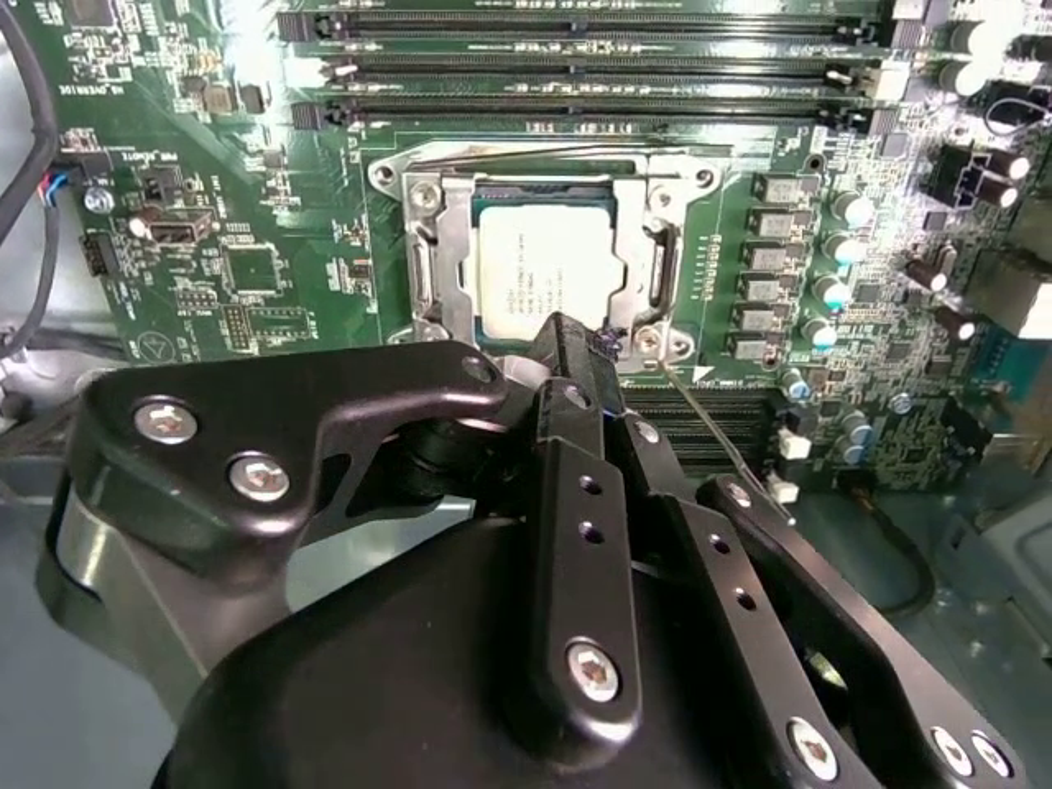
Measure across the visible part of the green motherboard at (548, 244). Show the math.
Actual size: about 28.5 cm
Opposite edges: (83, 244), (1005, 244)
Size in the image = 1005 - 83 = 922 px
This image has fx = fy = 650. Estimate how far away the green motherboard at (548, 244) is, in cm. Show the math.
Depth = focal length * actual size / size in the image = 650 * 28.5 / 922 = 20.1 cm
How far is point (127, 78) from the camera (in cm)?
17.8
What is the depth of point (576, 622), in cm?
6.7
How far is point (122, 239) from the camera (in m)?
0.202
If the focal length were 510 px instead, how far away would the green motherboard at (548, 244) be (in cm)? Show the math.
Depth = focal length * actual size / size in the image = 510 * 28.5 / 922 = 15.8 cm
